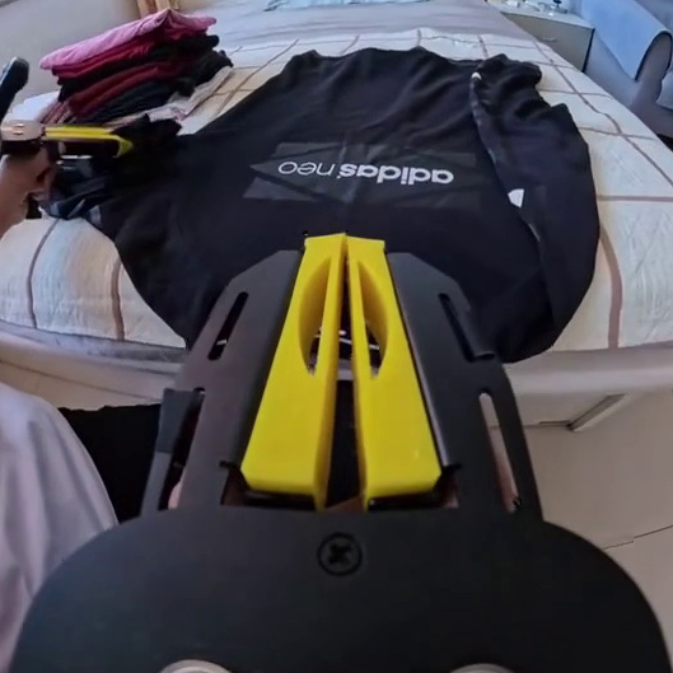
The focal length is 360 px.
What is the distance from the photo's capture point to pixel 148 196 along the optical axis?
1.374 ft

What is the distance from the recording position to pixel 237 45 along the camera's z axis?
89.6cm

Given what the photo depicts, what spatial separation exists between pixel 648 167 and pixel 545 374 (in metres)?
0.37

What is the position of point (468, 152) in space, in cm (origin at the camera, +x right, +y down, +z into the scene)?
(17.3, -23.7, 40.3)

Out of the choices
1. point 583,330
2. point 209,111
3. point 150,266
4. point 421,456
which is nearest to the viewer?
point 421,456

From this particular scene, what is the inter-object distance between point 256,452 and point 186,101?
74.4 centimetres

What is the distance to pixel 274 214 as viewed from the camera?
38.0cm

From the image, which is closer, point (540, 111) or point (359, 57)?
point (540, 111)

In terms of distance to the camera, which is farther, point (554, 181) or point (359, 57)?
point (359, 57)

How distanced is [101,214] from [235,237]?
22.8cm

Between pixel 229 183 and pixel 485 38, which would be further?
pixel 485 38

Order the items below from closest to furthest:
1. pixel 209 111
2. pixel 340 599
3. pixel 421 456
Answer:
pixel 340 599
pixel 421 456
pixel 209 111

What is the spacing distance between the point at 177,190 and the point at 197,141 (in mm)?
130

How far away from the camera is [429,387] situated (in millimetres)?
75

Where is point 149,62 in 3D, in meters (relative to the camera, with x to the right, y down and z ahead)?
(-0.361, -0.495, 0.485)

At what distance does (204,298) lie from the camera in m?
0.35

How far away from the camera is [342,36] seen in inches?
32.53

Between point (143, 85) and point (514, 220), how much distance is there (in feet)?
2.29

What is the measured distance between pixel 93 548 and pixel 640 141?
2.464ft

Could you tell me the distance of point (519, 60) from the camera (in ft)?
2.06

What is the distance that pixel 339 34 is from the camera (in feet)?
2.75

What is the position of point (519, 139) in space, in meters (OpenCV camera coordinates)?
(0.253, -0.265, 0.399)

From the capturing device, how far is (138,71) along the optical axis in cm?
49.4
